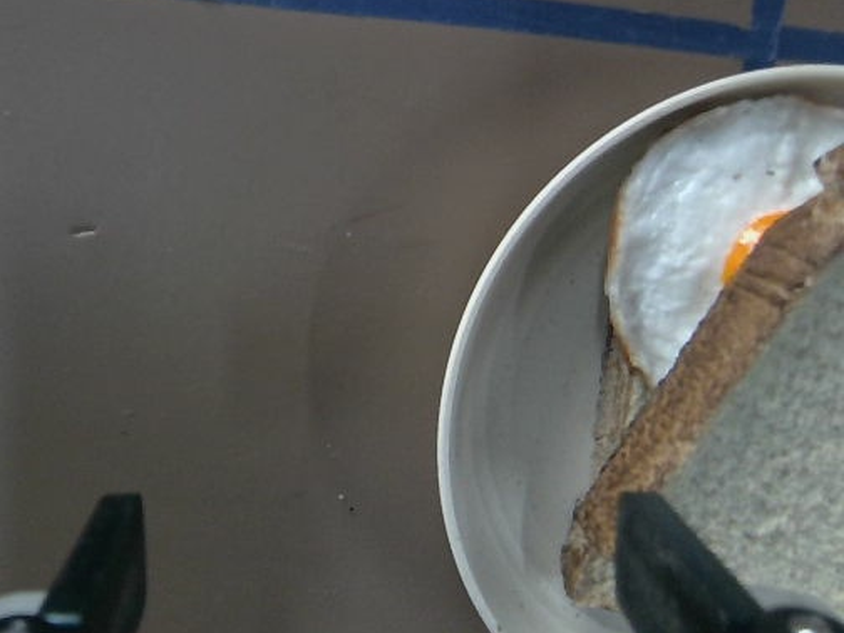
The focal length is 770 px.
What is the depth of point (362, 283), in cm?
22.2
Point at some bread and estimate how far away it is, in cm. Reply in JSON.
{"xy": [737, 437], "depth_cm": 18.5}
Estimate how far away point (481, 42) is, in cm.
21.4
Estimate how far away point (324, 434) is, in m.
0.228
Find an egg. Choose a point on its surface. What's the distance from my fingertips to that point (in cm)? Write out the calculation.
Where the fingertips would meet: pixel (372, 513), depth: about 16.0 cm
Egg: pixel (722, 174), depth: about 19.7 cm
Forward = object depth - fingertip depth = 19.7 - 16.0 = 3.7 cm
Right of the fingertips: about 9.2 cm
Down from the fingertips: about -7.3 cm
Straight-line distance = sqrt(forward^2 + right^2 + down^2) = sqrt(3.7^2 + 9.2^2 + (-7.3)^2) = 12.3 cm
